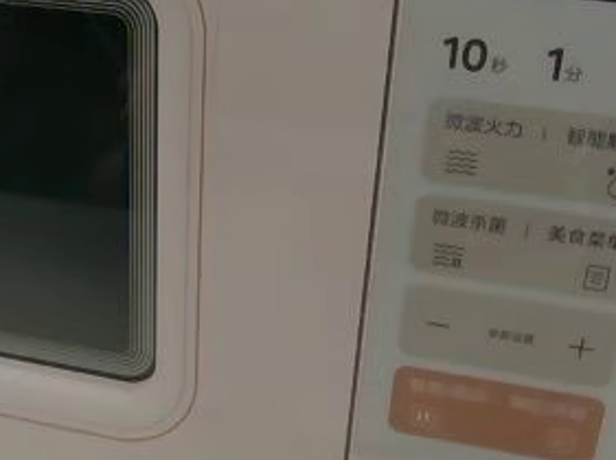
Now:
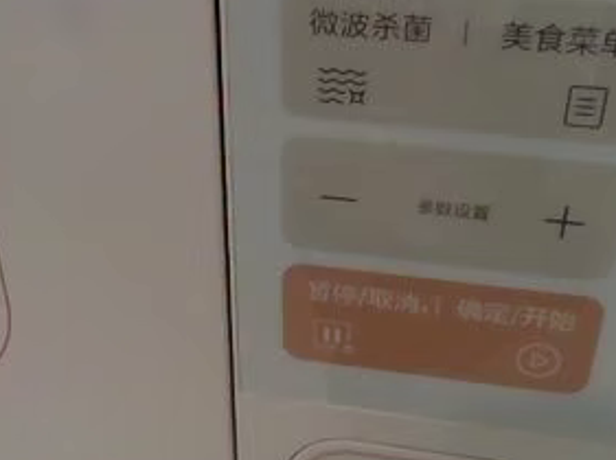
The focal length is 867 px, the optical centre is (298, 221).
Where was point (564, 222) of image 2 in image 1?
[581, 348]
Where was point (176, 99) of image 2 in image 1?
[340, 255]
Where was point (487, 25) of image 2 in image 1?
[540, 226]
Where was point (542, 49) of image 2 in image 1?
[572, 242]
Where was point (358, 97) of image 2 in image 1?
[457, 262]
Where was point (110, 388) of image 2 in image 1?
[256, 448]
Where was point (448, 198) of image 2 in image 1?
[508, 328]
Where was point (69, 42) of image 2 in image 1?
[276, 215]
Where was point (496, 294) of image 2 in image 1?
[535, 393]
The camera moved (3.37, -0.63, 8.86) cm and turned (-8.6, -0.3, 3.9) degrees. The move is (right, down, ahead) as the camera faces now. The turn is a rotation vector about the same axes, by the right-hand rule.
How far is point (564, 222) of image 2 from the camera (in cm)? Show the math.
In image 1: (581, 348)
Lens distortion: small
Corrected for the turn = (581, 348) rotated by (8.6, 0.3, -3.9) degrees = (587, 198)
Disparity in y = 198 - 222 = -24 px
Pixels from centre = 198 - 221 = -23 px
Depth = (focal length * move down - pixels from centre * move ahead) / disparity = (867 * (-0.63) - (-23) * 8.86) / (-24) = (-546.21 - (-203.78)) / (-24) = -342.43 / (-24) = 14.3 cm
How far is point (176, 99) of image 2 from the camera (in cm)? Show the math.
In image 1: (340, 255)
Lens distortion: small
Corrected for the turn = (340, 255) rotated by (8.6, 0.3, -3.9) degrees = (343, 121)
Disparity in x = 343 - 176 = 167 px
Pixels from centre = 343 - 298 = 45 px
Depth = (focal length * move right - pixels from centre * move ahead) / disparity = (867 * 3.37 - 45 * 8.86) / 167 = (2921.79 - 398.7) / 167 = 2523.09 / 167 = 15.1 cm
